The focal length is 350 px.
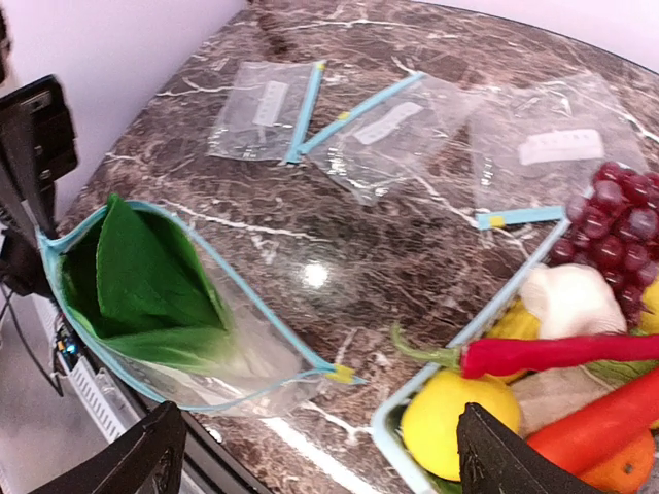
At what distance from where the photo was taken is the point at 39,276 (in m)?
0.418

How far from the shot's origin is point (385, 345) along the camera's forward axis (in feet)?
1.013

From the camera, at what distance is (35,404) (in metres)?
0.419

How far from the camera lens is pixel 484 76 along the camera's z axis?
394 mm

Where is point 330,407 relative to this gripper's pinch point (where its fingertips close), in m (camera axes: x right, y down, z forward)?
(0.009, 0.094, 0.207)

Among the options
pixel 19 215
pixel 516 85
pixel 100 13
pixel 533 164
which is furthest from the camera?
pixel 100 13

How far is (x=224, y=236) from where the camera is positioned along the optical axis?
417 mm

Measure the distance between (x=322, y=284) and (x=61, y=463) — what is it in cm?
48.3

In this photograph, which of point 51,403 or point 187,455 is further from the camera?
point 51,403

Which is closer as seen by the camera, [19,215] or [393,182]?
[19,215]

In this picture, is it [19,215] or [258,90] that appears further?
[258,90]

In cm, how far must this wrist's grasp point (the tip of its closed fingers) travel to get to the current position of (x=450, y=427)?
12.6

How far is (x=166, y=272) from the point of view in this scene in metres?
0.155

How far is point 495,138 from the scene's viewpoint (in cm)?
35.0

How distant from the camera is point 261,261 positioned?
0.386 m

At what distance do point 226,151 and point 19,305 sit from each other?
0.556m

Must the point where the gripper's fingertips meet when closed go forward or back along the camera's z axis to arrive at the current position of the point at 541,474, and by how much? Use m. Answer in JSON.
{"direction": "back", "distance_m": 0.041}

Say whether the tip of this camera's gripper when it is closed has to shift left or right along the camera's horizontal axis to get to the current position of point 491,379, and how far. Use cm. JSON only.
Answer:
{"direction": "right", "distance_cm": 10.9}

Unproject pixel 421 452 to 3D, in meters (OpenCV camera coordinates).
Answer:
(0.063, 0.127, 0.188)

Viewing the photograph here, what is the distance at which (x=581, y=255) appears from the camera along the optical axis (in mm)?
190

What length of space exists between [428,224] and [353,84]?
0.794 feet

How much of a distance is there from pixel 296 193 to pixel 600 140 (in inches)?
14.41

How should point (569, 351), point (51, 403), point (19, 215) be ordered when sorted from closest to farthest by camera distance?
point (19, 215), point (569, 351), point (51, 403)

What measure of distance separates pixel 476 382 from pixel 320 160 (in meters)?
0.306

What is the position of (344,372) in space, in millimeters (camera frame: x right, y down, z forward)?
(22, 113, 308)

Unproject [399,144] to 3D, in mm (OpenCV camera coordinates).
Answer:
(90, -118, 384)

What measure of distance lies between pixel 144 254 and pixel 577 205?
0.256 m
